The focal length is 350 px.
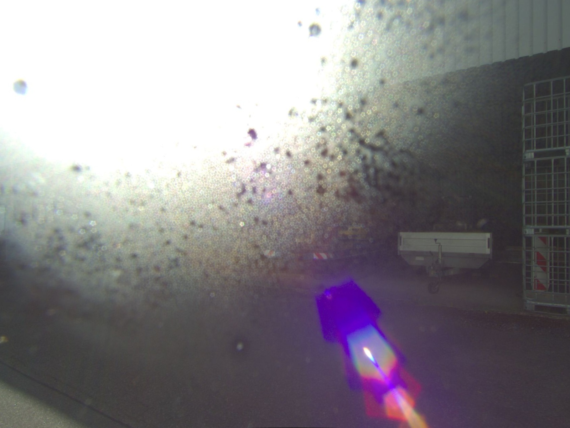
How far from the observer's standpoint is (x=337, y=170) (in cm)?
2041

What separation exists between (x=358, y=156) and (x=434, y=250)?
10.5 meters

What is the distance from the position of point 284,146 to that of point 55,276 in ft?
34.2

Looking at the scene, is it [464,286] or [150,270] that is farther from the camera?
[150,270]

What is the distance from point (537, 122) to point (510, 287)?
370 centimetres

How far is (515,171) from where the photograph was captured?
57.3 ft

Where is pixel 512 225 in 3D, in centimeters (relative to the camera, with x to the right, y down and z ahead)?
(1094, 56, 1662)

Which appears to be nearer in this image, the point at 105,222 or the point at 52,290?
the point at 52,290

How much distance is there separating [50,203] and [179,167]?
7132 mm

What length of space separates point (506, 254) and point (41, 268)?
15.0 m

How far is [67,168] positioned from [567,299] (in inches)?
1076

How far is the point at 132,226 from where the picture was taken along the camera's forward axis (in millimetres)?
18517

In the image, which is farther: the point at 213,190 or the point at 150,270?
the point at 213,190

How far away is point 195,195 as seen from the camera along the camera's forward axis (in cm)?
2981

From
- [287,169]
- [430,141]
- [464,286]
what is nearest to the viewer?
[464,286]

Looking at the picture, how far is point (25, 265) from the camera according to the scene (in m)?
12.1

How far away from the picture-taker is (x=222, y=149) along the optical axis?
700 inches

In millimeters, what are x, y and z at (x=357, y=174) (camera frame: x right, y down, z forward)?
(4426, -2308, 21188)

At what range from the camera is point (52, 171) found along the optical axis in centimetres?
2560

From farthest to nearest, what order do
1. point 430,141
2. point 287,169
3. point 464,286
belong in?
point 287,169 > point 430,141 > point 464,286

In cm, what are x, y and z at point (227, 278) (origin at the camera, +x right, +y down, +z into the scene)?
(-146, 157, 887)

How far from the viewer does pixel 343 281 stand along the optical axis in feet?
27.4

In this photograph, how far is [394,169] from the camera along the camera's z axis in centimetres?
1952
